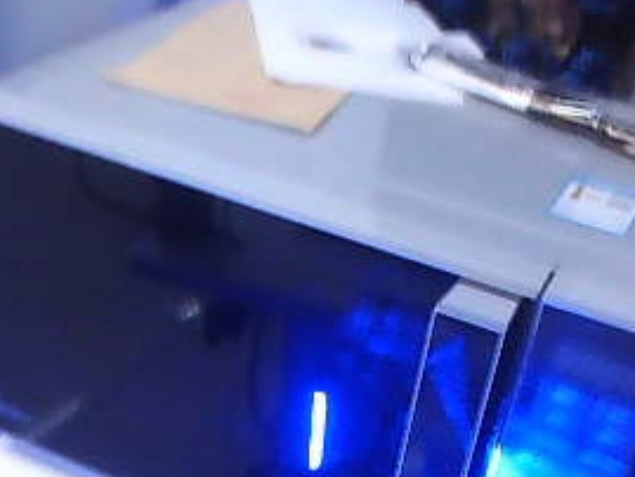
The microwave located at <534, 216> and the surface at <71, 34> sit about 57.2 centimetres from each other.
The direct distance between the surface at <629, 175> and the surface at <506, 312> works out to 19.5 centimetres.
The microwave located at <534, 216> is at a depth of 61.2 centimetres.
